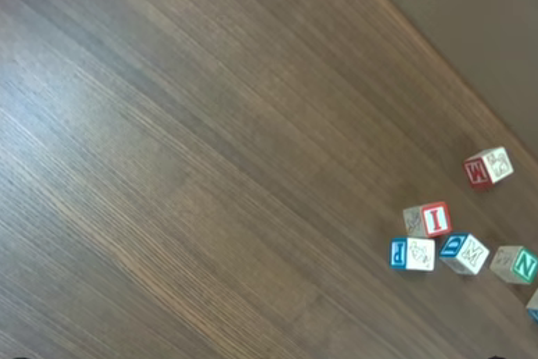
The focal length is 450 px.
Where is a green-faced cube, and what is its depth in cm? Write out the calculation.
Position in the image: (516, 263)
Edges: (506, 281), (523, 248)
Apparent size = sqrt((523 - 506)^2 + (281 - 248)^2) = 37 px
True size: about 4.0 cm
Depth = focal length * true size / apparent size = 450 * 4.0 / 37 = 48.6 cm
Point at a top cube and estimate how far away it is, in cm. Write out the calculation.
Position in the image: (488, 167)
Edges: (480, 152), (495, 181)
Apparent size = sqrt((495 - 480)^2 + (181 - 152)^2) = 33 px
True size: about 3.4 cm
Depth = focal length * true size / apparent size = 450 * 3.4 / 33 = 46.4 cm
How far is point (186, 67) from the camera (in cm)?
41.6
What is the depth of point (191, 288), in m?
0.401
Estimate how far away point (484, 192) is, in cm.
49.4
